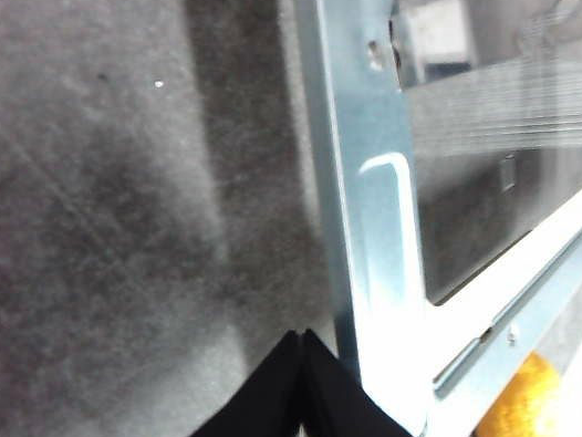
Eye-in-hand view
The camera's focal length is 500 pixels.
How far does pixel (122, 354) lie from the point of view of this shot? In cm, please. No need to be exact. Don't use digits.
Eleven centimetres
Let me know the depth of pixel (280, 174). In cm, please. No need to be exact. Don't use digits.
Fourteen centimetres
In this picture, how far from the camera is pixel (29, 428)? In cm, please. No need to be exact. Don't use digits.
Ten centimetres
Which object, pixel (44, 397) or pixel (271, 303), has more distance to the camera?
Pixel (271, 303)
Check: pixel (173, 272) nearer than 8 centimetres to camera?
Nope
